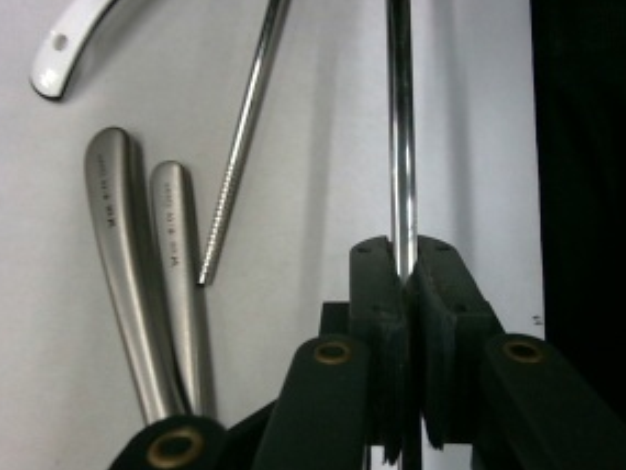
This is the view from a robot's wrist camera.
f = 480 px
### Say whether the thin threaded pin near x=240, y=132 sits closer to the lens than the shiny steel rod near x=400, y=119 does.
no

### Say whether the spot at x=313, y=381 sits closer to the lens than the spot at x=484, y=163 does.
yes

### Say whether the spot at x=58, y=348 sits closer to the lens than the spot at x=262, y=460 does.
no

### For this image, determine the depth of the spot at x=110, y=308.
16 centimetres

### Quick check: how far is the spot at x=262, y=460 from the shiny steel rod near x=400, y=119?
7 centimetres

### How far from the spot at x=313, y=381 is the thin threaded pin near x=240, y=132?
12 centimetres

